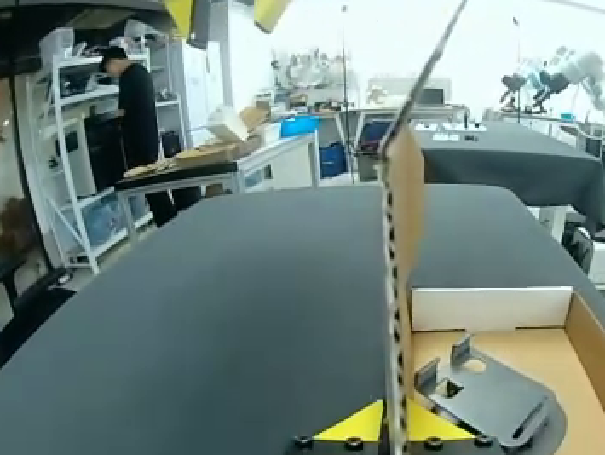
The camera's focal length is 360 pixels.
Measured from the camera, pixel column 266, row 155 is one hundred sixty-five centimetres away.
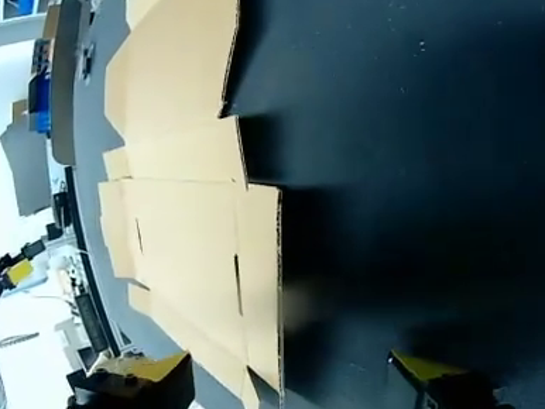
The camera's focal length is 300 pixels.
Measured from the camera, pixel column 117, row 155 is thirty-three centimetres away.
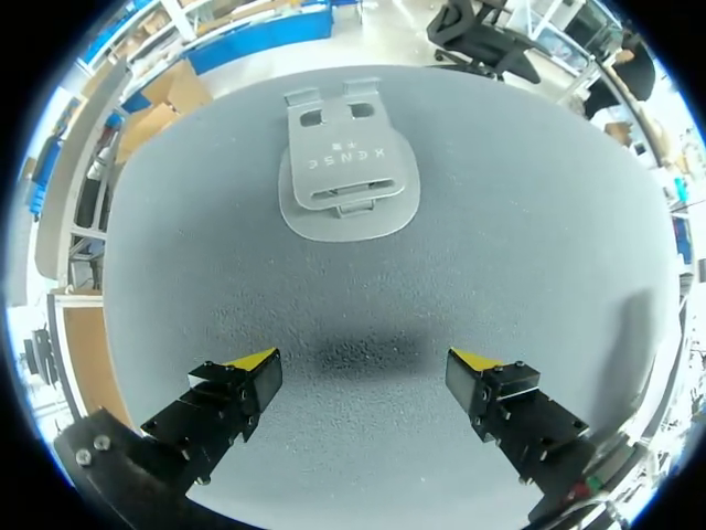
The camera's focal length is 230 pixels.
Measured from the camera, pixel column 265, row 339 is twelve centimetres away.
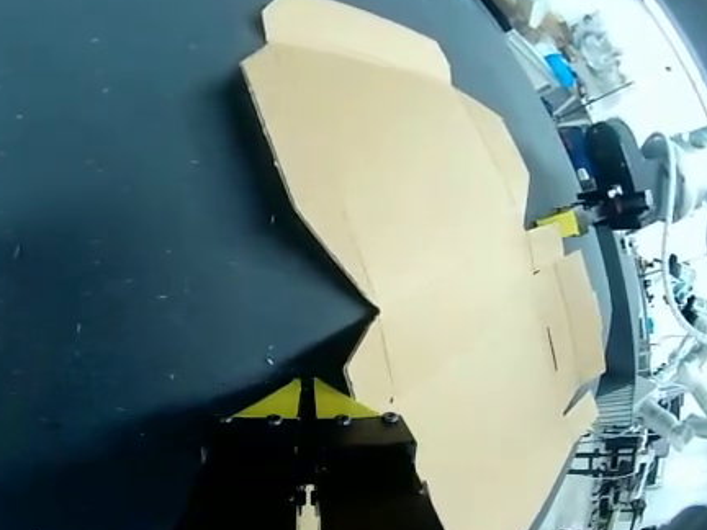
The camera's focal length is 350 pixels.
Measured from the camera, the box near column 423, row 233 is seventeen centimetres away.
